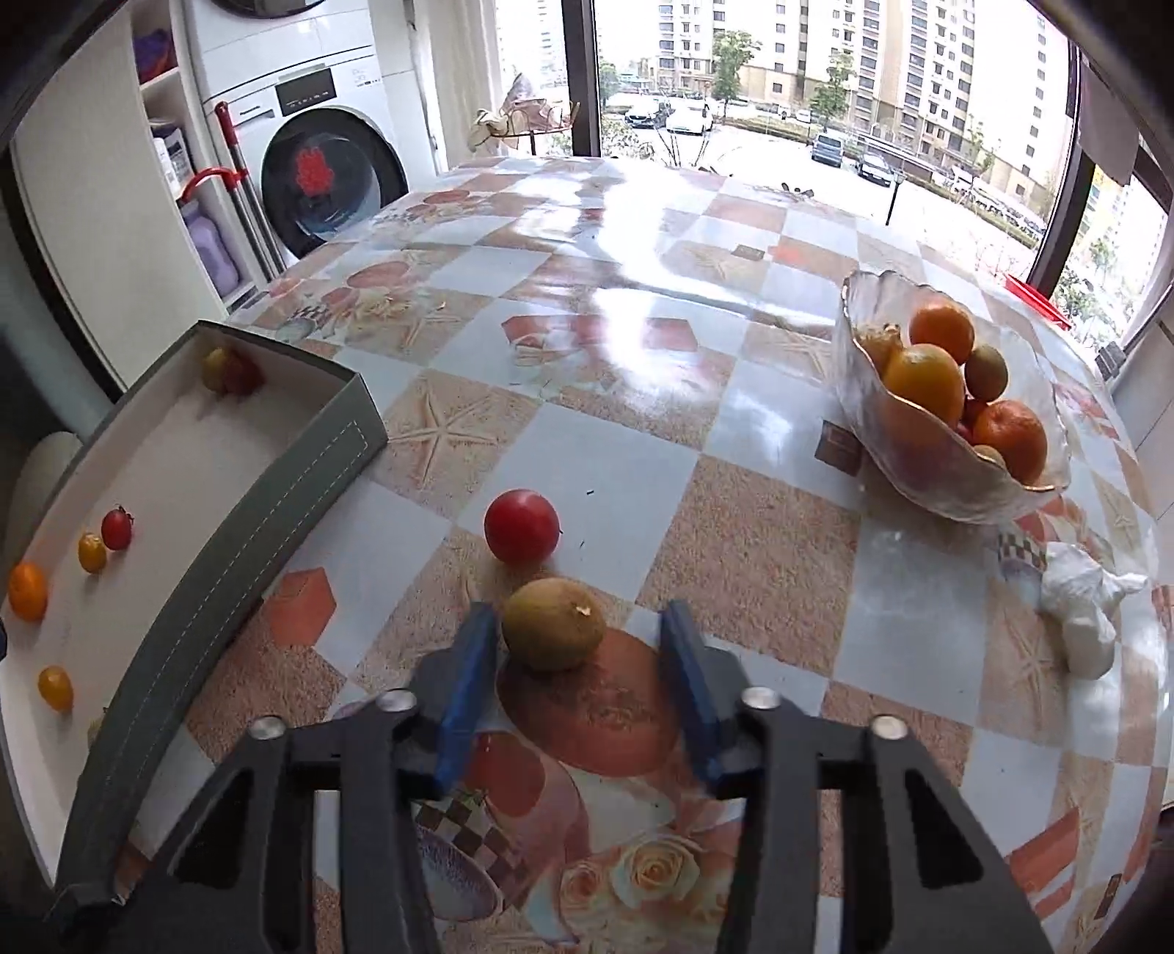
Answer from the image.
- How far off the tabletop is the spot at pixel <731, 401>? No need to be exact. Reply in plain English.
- It's 0 in up.
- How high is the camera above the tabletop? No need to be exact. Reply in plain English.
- It's 5 in up.
